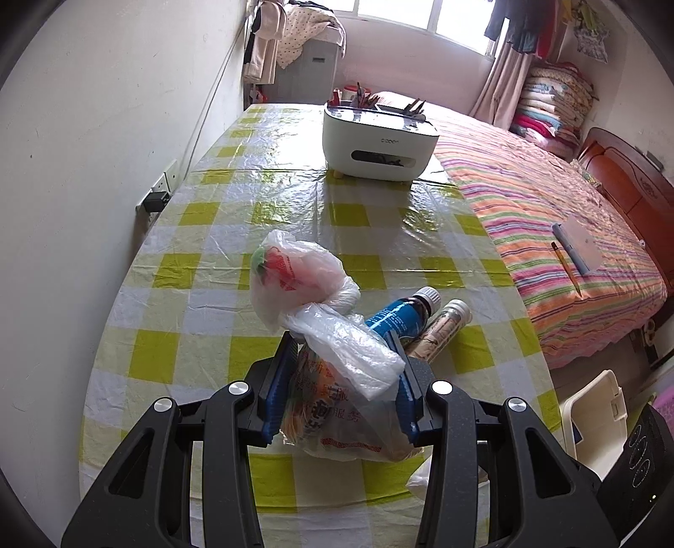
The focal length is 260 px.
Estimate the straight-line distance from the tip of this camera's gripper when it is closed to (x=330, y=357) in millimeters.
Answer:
49

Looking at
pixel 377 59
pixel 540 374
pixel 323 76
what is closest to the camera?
pixel 540 374

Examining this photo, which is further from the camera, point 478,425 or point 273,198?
point 273,198

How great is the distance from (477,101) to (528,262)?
2729 mm

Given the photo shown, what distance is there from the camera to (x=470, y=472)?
42 mm

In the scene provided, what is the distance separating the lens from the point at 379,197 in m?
0.42

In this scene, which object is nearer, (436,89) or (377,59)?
(377,59)

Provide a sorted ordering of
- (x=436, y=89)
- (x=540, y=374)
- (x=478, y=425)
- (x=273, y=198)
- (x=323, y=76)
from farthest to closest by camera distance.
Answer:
(x=436, y=89) → (x=323, y=76) → (x=273, y=198) → (x=540, y=374) → (x=478, y=425)

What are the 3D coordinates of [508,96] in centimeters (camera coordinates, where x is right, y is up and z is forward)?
(174.9, 185.8, 174.9)

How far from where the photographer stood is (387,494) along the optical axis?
159 mm

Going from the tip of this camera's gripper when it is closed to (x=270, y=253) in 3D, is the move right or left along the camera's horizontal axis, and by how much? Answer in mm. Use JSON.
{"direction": "left", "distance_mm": 27}

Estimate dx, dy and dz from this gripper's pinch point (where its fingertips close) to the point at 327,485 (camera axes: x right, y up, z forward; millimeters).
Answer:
(-9, -136, 30)

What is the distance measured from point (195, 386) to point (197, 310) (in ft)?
0.28

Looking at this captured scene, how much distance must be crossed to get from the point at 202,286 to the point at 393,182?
379 millimetres

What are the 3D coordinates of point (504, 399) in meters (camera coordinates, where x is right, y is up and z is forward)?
(0.184, -0.137, 0.221)

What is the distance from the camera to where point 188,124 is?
68.4 cm

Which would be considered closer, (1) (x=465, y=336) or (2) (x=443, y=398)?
(2) (x=443, y=398)

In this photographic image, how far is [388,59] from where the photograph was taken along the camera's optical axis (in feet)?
5.93

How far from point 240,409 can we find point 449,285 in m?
0.30

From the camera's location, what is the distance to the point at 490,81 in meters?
1.78

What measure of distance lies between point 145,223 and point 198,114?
0.50 metres

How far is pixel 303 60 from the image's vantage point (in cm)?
139.7

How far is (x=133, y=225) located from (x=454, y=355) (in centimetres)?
71.7

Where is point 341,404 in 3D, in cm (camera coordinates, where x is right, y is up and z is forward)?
(0.1, -4.5, 8.5)

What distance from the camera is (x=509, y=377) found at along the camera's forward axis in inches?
9.43

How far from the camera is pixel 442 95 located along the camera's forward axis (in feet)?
6.81

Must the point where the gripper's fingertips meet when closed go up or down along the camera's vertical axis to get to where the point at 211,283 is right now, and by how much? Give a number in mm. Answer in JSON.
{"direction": "up", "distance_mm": 27}
